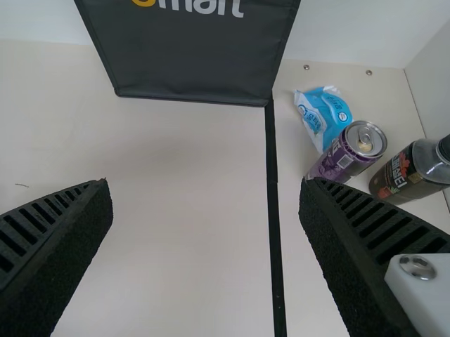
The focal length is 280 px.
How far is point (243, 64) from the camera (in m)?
0.446
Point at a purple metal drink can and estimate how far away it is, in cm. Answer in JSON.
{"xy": [360, 145], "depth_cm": 33.9}
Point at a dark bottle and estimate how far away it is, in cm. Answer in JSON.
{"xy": [416, 173], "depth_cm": 36.9}
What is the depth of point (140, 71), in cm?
46.7
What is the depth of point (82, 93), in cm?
52.0
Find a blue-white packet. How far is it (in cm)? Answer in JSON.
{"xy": [325, 112], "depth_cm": 47.0}
